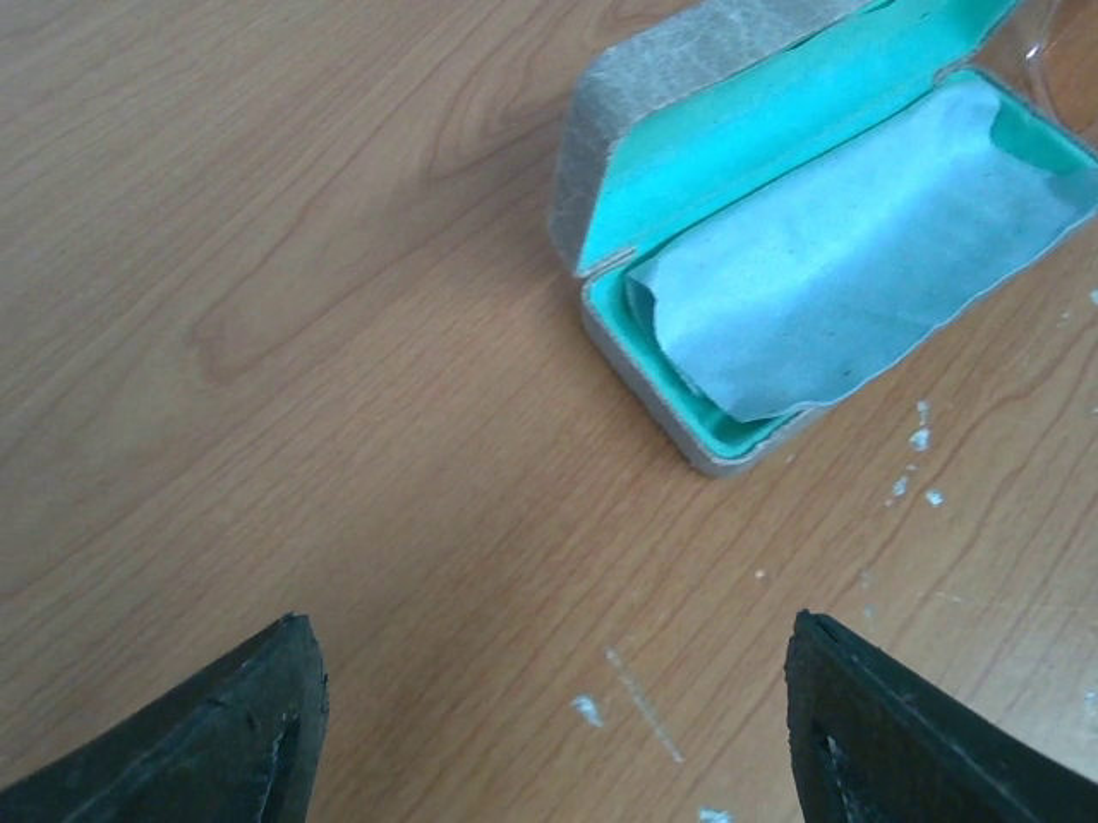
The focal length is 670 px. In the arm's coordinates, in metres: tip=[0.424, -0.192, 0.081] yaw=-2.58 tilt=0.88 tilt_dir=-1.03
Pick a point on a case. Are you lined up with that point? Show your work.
Case: at (742, 132)
Where the gripper would land if lowered straight down: (547, 688)
Offset right in the picture ≈ 0.054 m
Offset up in the picture ≈ 0.140 m
Picture right, in the arm's axes = (cos(yaw), sin(yaw)) = (cos(-2.58), sin(-2.58)) = (-0.846, -0.533)
Picture up, in the arm's axes = (-sin(yaw), cos(yaw)) = (0.533, -0.846)
Move = offset right · picture right + offset up · picture up = 0.054 · (-0.846, -0.533) + 0.140 · (0.533, -0.846) = (0.029, -0.147) m
Goal = tip + move = (0.424, -0.192) + (0.029, -0.147) = (0.453, -0.339) m
Distance to move = √(0.029² + (-0.147)²) = 0.150 m
Lined up (within 0.02 m)? 0.150 ≥ 0.02, so no
